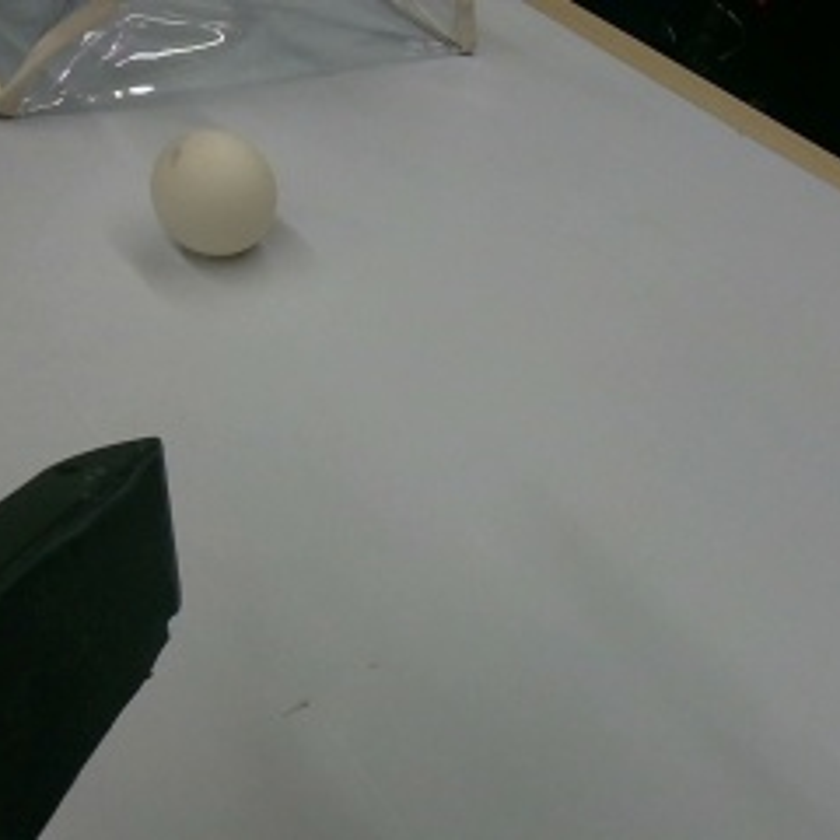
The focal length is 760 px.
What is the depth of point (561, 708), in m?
0.17
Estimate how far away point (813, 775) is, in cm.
17.6
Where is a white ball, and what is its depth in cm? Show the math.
Position in the image: (215, 190)
Opposite edges: (152, 192), (274, 192)
Size in pixels = 274 - 152 = 122 px
Real size ≈ 3.7 cm
Distance = focal length * real size / size in pixels = 760 * 3.7 / 122 = 23.0 cm
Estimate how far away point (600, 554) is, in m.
0.21
